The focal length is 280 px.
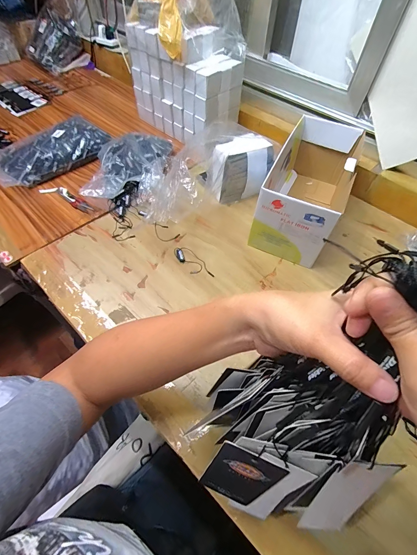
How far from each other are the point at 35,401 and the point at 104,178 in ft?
1.58

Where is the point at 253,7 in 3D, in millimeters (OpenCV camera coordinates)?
(107, -644, 633)

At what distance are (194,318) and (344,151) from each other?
0.54 metres

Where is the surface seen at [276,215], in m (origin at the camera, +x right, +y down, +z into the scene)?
(0.111, -0.101, 0.443)

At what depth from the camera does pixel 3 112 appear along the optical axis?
814 millimetres

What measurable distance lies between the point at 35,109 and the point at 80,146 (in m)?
0.36

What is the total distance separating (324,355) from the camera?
6.39 inches

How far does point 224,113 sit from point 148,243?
0.40 m

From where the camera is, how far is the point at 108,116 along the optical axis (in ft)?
2.89

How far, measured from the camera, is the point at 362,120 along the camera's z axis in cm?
58.7

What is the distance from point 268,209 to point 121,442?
1.706 feet

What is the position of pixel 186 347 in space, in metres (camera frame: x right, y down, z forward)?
(-0.018, 0.058, 0.233)

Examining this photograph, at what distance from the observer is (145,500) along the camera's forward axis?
1.477ft

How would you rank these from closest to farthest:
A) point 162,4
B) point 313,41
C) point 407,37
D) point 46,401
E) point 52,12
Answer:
point 46,401
point 407,37
point 162,4
point 313,41
point 52,12

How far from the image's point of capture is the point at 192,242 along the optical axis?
52.6 cm

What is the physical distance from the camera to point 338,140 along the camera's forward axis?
0.56 m

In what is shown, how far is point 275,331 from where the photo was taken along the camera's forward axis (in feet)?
0.60

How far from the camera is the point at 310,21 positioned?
0.58 meters

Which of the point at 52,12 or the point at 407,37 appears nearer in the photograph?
the point at 407,37

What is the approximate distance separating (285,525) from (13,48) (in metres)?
1.57

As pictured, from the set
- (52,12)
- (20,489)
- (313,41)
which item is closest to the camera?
(20,489)

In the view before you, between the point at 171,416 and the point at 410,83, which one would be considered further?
the point at 410,83

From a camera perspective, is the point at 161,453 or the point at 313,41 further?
the point at 313,41
